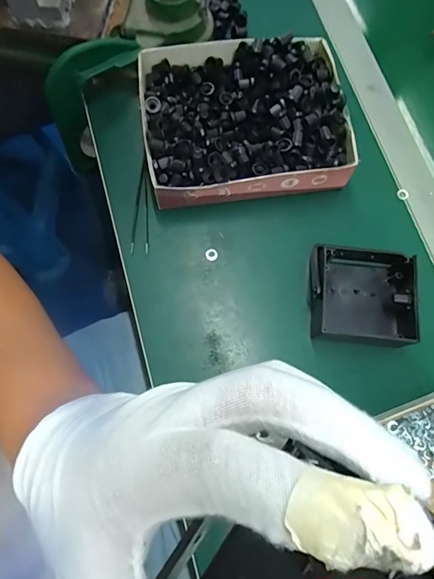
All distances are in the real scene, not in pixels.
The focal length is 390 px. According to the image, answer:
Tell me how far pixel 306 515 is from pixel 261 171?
323 mm

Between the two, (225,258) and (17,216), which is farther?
(17,216)

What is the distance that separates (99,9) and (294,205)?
11.23 inches

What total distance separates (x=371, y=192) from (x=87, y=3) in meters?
0.35

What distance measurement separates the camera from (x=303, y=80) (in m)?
0.39

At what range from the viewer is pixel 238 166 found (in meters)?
0.37

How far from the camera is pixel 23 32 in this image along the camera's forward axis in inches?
15.69

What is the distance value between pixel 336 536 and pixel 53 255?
107.5cm

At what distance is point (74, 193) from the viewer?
1.09 meters

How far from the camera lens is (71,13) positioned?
1.298 feet

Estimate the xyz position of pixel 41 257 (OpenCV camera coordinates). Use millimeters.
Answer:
(-463, -85, 1038)

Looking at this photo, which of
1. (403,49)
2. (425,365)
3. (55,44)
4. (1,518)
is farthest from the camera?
(403,49)

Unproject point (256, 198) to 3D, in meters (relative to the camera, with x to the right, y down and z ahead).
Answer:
(0.040, -0.094, 0.403)

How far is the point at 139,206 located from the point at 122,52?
0.16 metres

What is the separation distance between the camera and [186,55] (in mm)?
413

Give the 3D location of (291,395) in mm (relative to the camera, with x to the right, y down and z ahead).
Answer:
(24, 34, 127)

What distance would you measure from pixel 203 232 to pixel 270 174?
0.09 m

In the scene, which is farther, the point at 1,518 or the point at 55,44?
the point at 55,44

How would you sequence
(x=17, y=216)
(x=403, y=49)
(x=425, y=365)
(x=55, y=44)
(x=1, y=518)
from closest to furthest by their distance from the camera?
(x=1, y=518), (x=425, y=365), (x=55, y=44), (x=403, y=49), (x=17, y=216)

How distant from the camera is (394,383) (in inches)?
14.76

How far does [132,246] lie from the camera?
1.272 feet

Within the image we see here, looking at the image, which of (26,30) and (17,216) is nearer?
(26,30)

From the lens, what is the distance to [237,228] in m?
0.40
